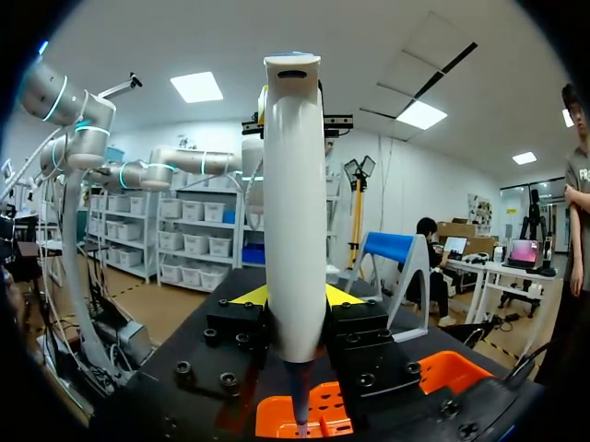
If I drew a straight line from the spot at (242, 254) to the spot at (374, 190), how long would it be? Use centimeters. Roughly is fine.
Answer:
216
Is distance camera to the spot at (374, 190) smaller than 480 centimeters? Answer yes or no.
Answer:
Yes
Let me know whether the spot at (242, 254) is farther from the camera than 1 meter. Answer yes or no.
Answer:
Yes
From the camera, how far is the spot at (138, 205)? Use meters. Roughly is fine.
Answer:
2.06
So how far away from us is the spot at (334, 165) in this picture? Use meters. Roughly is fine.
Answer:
2.85
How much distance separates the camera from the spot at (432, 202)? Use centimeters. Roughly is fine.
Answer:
300
